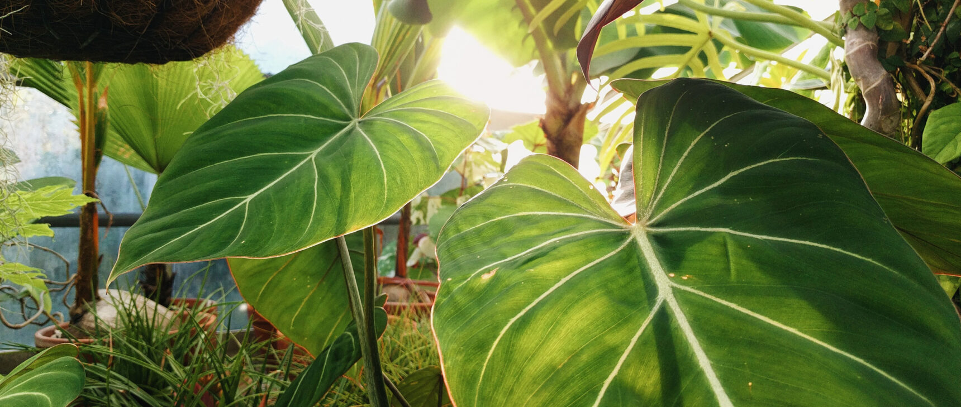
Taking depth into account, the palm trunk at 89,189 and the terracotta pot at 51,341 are 2 feet apart.
